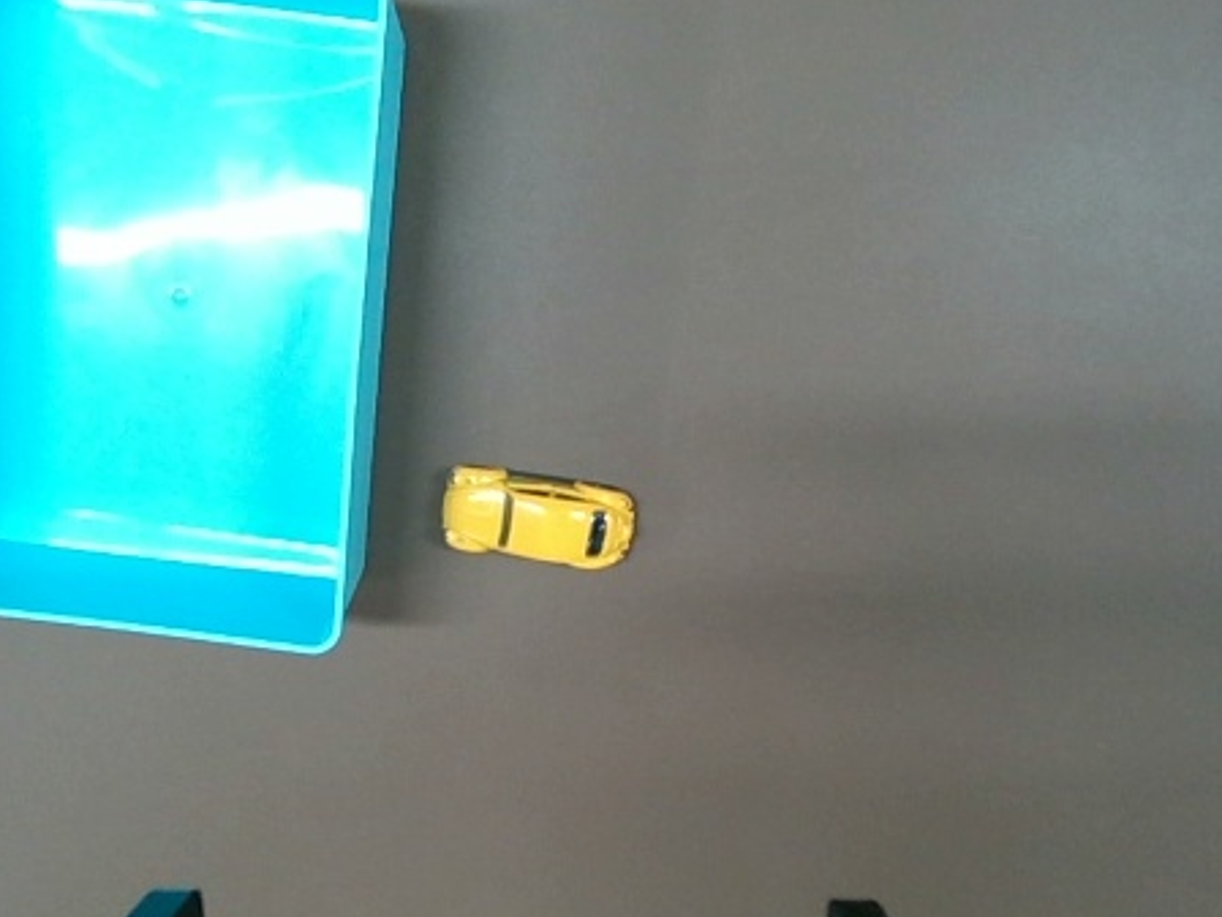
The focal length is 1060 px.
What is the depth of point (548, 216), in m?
0.56
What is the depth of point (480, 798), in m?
0.64
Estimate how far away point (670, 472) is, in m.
0.60
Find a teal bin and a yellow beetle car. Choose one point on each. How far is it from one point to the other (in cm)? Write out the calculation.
Teal bin: pixel (118, 121), depth: about 55.3 cm
Yellow beetle car: pixel (553, 521), depth: about 56.9 cm
Offset in the image plane: about 31.2 cm
Depth offset = 56.9 - 55.3 = 1.6 cm
Straight-line distance = sqrt(offset in the image plane^2 + depth offset^2) = sqrt(31.2^2 + 1.6^2) = 31.2 cm
